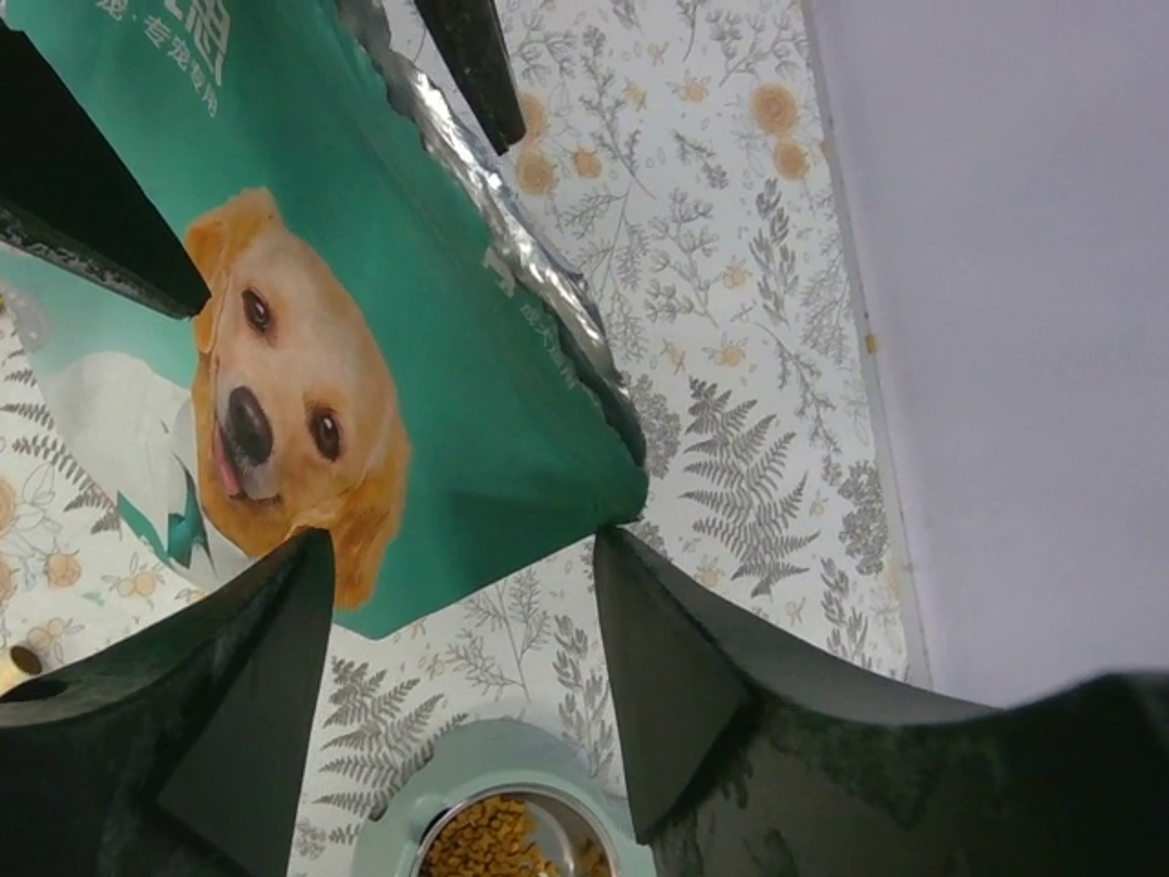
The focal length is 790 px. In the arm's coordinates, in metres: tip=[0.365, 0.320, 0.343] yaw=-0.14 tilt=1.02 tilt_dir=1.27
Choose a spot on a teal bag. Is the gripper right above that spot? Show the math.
Teal bag: pixel (366, 402)
Where the gripper would land: (429, 545)
Gap right in the image ≈ -0.015 m
Gap up in the image ≈ 0.032 m
Image right, in the arm's axes = (cos(yaw), sin(yaw)) = (cos(-0.14), sin(-0.14)) = (0.990, -0.140)
Image up, in the arm's axes = (-sin(yaw), cos(yaw)) = (0.140, 0.990)
Move = gap right × image right + gap up × image up = -0.015 × (0.990, -0.140) + 0.032 × (0.140, 0.990) = (-0.010, 0.034) m
Goal = tip + move = (0.365, 0.320) + (-0.010, 0.034) = (0.355, 0.354) m
Length of the move = √((-0.010)² + 0.034²) = 0.035 m
Lined up (within 0.02 m)? 0.035 ≥ 0.02, so no
